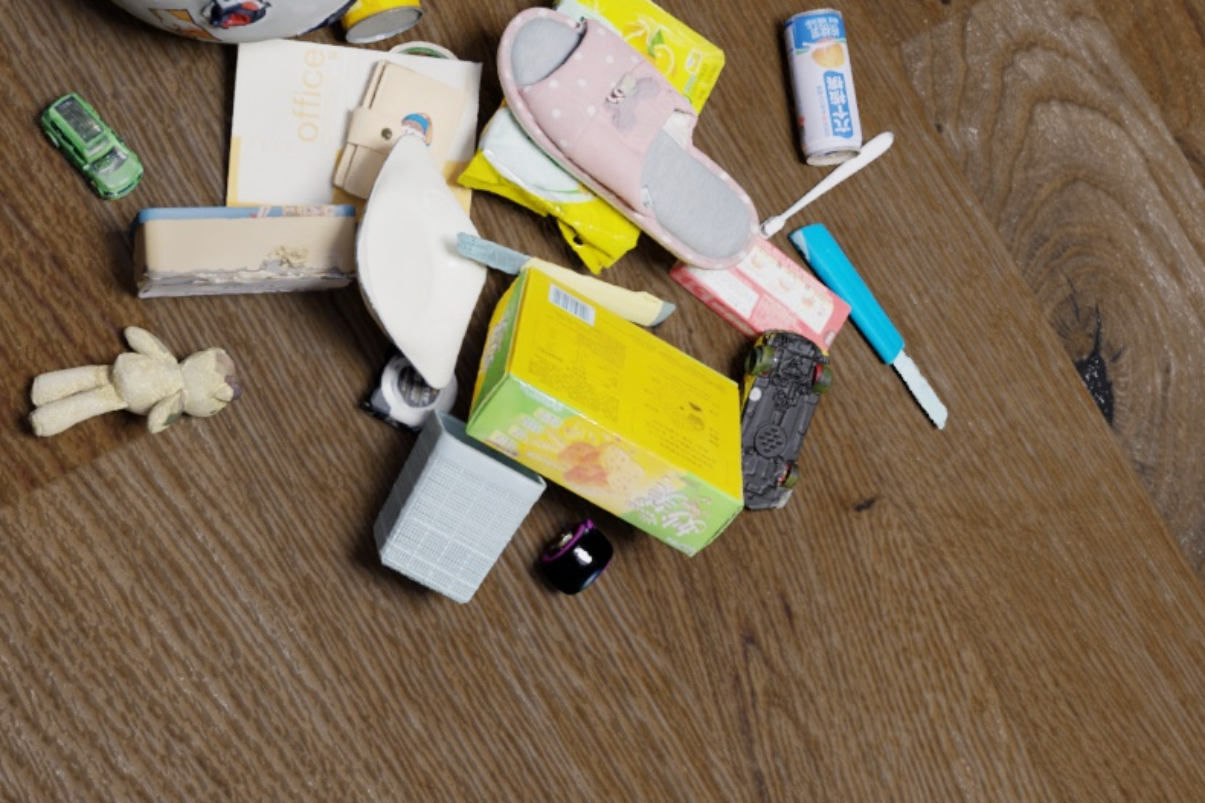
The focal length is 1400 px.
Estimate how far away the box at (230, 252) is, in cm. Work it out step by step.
Opposite edges: (132, 253), (353, 245)
Physical size ≈ 17.1 cm
Size in pixels = √((353 - 132)² + (253 - 245)²) = 221 px
Distance from the camera = focal length × physical size / size in pixels = 1400 × 17.1 / 221 = 108.3 cm
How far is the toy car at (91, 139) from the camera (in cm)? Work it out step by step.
Opposite edges: (52, 102), (131, 192)
Physical size ≈ 9.4 cm
Size in pixels = √((131 - 52)² + (192 - 102)²) = 120 px
Distance from the camera = focal length × physical size / size in pixels = 1400 × 9.4 / 120 = 109.7 cm
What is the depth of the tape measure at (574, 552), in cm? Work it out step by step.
Opposite edges: (548, 583), (603, 533)
Physical size ≈ 5.9 cm
Size in pixels = √((603 - 548)² + (583 - 533)²) = 74 px
Distance from the camera = focal length × physical size / size in pixels = 1400 × 5.9 / 74 = 111.6 cm
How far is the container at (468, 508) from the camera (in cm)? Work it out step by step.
Opposite edges: (488, 447), (402, 575)
Physical size ≈ 11.7 cm
Size in pixels = √((488 - 402)² + (575 - 447)²) = 154 px
Distance from the camera = focal length × physical size / size in pixels = 1400 × 11.7 / 154 = 106.4 cm
